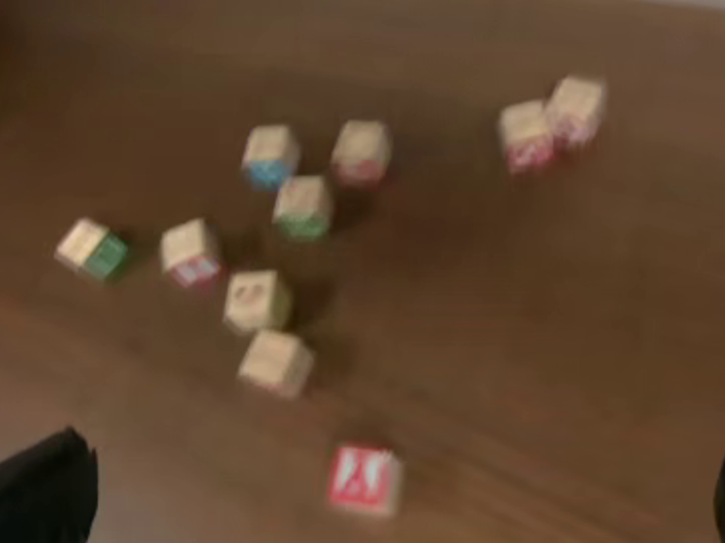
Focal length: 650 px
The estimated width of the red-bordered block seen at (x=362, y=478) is 3.8 cm.
